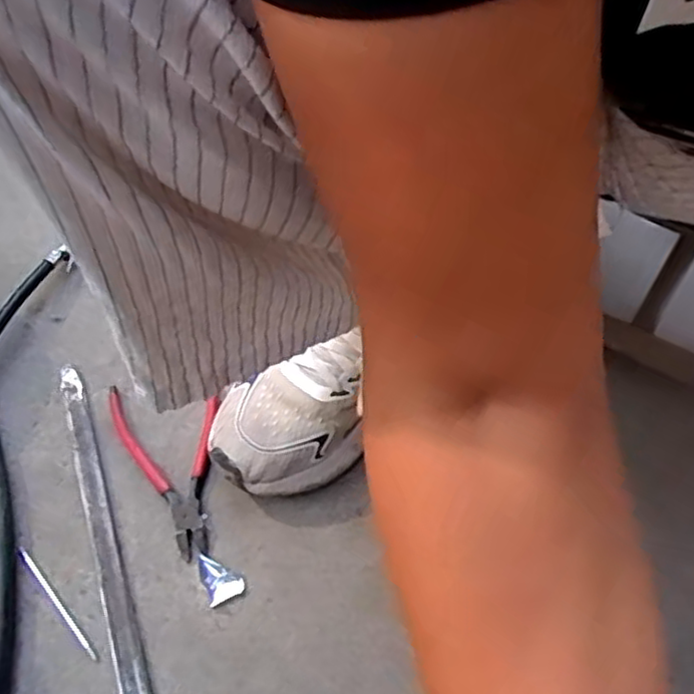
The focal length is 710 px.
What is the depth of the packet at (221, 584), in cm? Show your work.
Edge pixels: (198, 553), (216, 607)
Real size ≈ 3.9 cm
Size in the image = √((216 − 198)² + (607 − 553)²) = 57 px
Distance from the camera = focal length × real size / size in the image = 710 × 3.9 / 57 = 48.6 cm
